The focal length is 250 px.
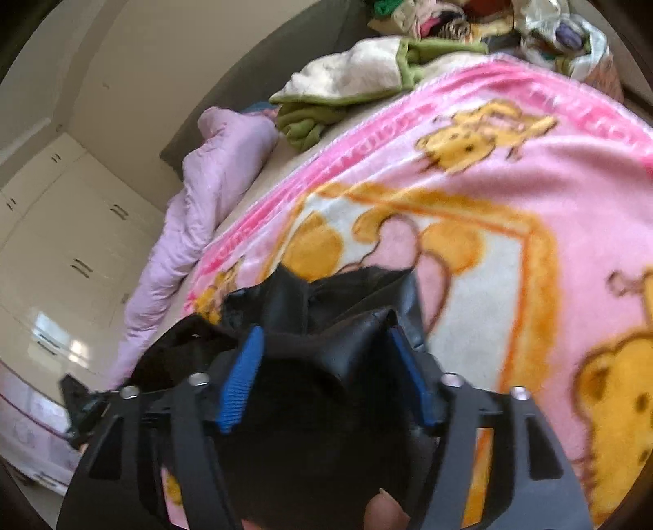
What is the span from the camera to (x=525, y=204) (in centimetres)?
17.4

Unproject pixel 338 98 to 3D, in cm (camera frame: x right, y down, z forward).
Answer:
(4.0, -48.9, 60.7)

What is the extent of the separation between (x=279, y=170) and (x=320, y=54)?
120.3 cm

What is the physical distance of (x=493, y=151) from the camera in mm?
222

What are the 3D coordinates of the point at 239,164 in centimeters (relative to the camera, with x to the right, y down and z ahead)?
(-32.8, -39.5, 86.9)

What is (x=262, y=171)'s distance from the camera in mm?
963

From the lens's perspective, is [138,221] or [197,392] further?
[138,221]

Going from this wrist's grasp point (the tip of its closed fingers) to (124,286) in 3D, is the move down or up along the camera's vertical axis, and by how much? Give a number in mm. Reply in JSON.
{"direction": "down", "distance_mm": 144}

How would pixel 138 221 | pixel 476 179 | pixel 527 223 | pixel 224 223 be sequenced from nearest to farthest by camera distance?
pixel 527 223 → pixel 476 179 → pixel 224 223 → pixel 138 221

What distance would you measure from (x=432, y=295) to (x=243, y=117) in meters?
1.084

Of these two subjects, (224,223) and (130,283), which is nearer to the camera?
(224,223)

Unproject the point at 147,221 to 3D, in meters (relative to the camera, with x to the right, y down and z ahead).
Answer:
(-1.987, -0.509, 2.267)

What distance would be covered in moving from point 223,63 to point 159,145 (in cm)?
103.0

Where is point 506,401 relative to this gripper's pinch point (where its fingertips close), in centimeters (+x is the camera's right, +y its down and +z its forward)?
(5.8, 0.7, -7.2)

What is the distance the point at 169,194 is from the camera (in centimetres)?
229.2

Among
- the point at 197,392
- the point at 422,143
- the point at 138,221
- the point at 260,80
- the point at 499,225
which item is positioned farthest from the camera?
the point at 138,221

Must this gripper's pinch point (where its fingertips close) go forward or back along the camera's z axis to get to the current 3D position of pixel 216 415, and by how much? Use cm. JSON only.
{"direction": "back", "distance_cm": 7.2}

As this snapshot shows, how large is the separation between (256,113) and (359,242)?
1216 millimetres

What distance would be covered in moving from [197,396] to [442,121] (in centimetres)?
45.5

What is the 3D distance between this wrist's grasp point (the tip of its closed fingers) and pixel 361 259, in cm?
17.0

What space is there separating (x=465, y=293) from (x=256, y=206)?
588 millimetres

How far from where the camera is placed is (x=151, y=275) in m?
0.760

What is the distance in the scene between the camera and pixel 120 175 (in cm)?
201.2

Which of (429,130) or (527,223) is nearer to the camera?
(527,223)

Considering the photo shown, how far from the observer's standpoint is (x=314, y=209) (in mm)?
422

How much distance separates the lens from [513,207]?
18.2 cm

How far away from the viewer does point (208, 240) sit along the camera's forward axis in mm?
842
